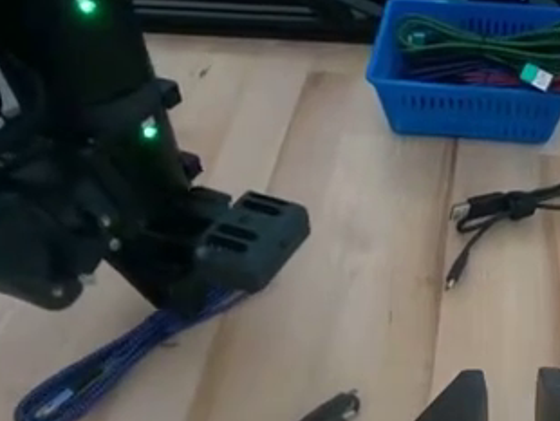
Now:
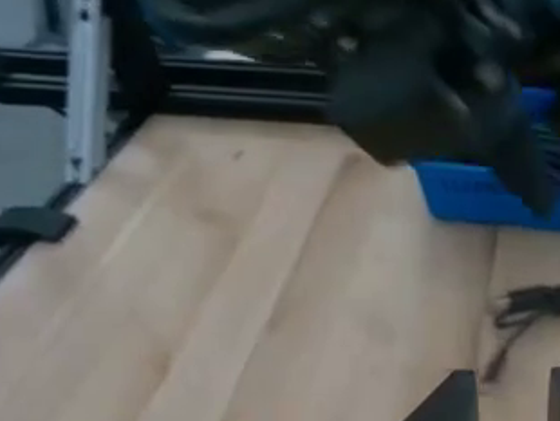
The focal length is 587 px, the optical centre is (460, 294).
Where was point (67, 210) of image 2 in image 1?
hidden
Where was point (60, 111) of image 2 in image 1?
hidden
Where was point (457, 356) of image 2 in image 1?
[426, 260]
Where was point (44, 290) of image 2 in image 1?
hidden
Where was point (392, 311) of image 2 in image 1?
[363, 221]
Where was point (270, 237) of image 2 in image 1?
[242, 155]
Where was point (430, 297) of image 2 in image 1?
[397, 206]
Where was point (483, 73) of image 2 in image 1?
moved
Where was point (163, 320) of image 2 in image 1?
hidden
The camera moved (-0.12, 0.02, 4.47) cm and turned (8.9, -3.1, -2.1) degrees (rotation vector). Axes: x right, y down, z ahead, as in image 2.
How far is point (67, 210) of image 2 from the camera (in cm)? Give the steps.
In image 1: hidden, so can't triangulate
Depth ≈ 45.1 cm
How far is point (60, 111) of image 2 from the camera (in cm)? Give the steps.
In image 1: hidden, so can't triangulate
Depth ≈ 56.6 cm
